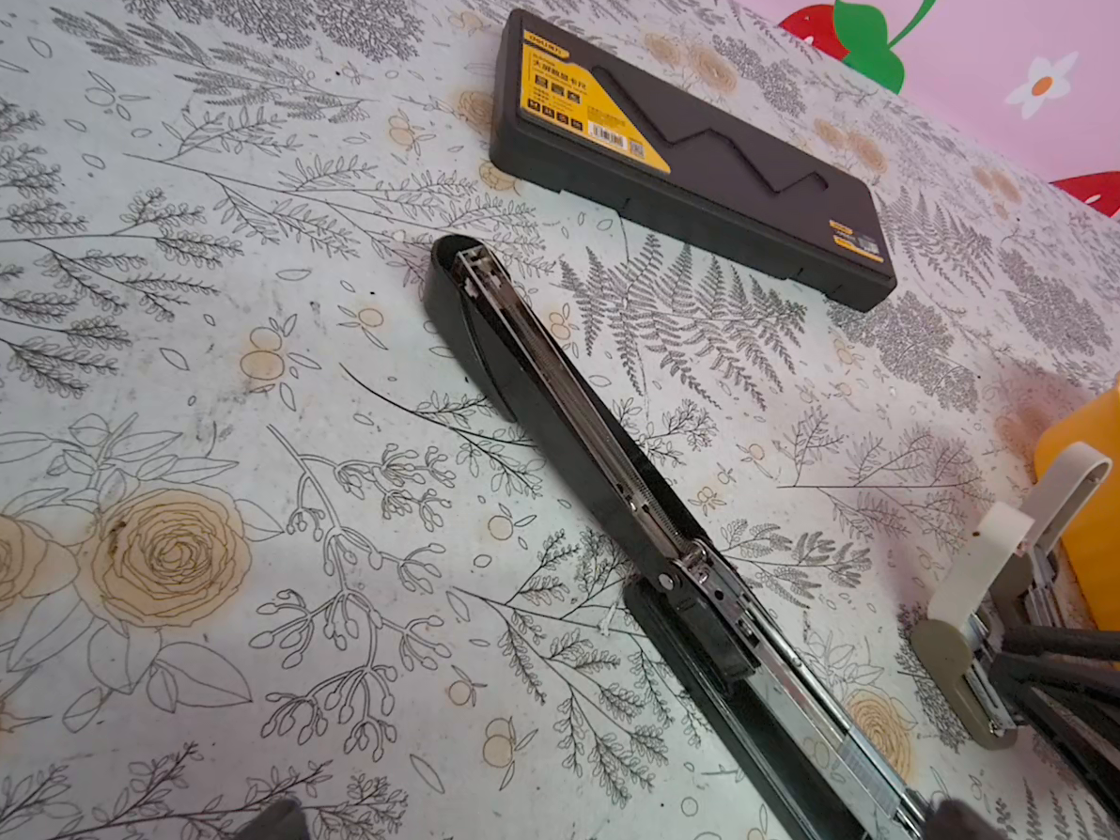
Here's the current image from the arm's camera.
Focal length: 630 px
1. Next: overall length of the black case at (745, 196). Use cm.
24.8 cm or so.
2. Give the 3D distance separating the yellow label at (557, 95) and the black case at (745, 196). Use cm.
Close to 11.2 cm.
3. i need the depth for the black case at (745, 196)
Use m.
0.348 m, roughly.
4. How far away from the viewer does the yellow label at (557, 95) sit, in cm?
30.5 cm.
